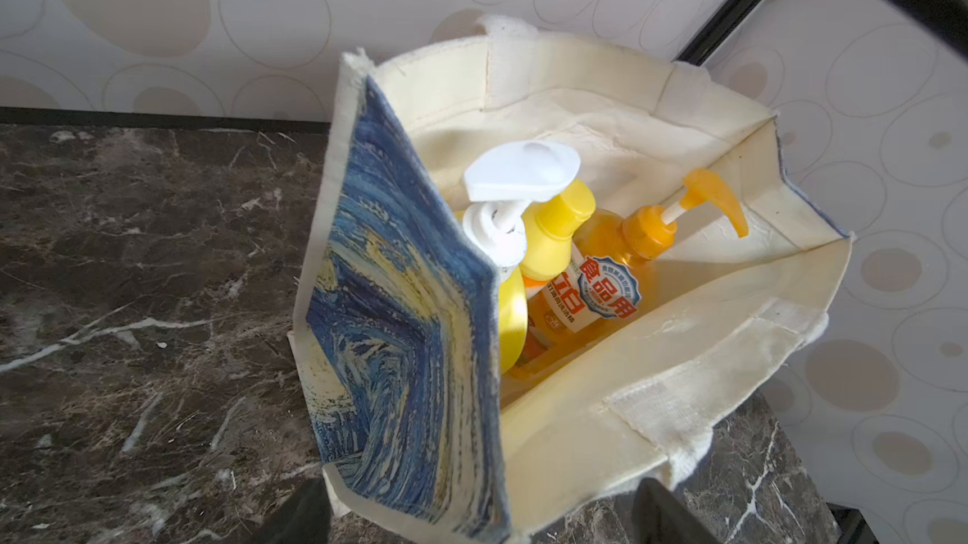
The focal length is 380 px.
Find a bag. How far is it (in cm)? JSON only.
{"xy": [457, 474], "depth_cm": 11.8}
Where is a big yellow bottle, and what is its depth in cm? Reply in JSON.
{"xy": [603, 293], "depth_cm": 29.5}
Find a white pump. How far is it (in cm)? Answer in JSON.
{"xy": [524, 172], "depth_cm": 13.6}
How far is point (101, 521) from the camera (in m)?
0.251
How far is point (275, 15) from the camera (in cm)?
38.4
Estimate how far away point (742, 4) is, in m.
0.595
